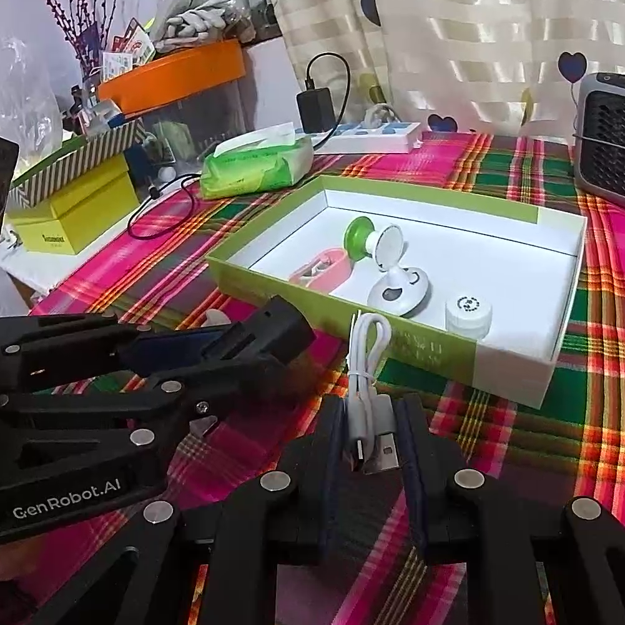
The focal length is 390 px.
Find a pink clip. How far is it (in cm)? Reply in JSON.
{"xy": [328, 270], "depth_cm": 25.8}
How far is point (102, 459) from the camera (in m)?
0.07
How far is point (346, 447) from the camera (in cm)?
11.4
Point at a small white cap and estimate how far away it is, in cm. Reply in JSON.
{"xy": [467, 314], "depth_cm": 20.4}
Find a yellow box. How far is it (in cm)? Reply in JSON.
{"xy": [75, 216], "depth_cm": 41.0}
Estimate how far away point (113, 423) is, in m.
0.09
